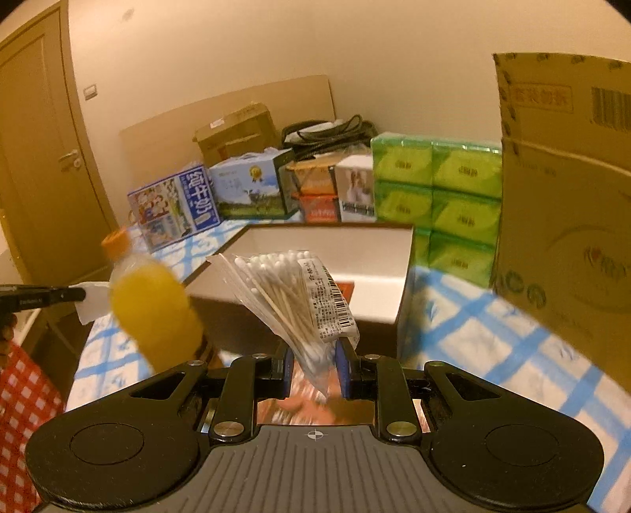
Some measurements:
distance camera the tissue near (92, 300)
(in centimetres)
30.3 cm
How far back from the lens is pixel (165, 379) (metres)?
0.084 m
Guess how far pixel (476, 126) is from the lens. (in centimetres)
87.8 cm
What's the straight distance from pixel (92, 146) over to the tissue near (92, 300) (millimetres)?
1615 mm
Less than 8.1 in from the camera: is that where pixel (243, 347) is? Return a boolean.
false
